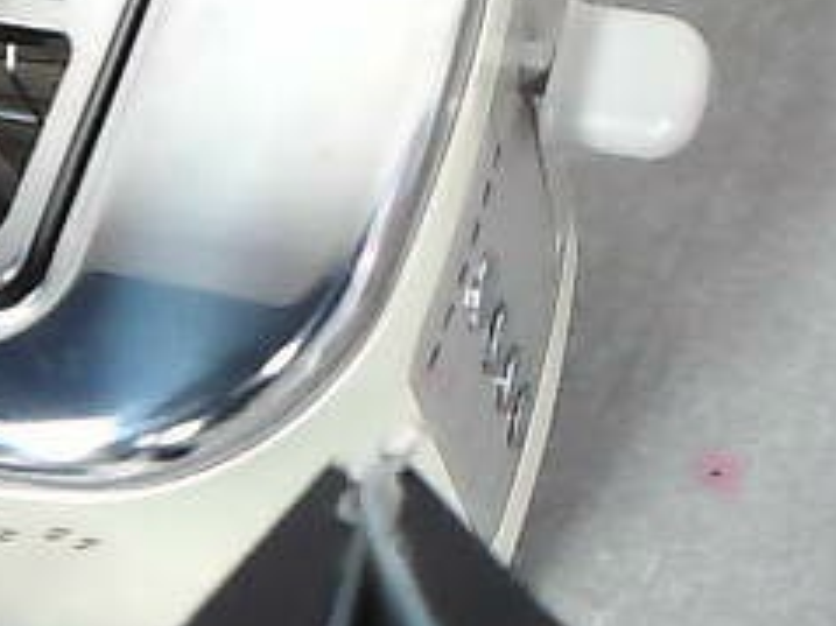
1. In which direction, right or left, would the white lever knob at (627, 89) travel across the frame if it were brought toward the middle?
left
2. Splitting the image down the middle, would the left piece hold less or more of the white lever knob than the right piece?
less
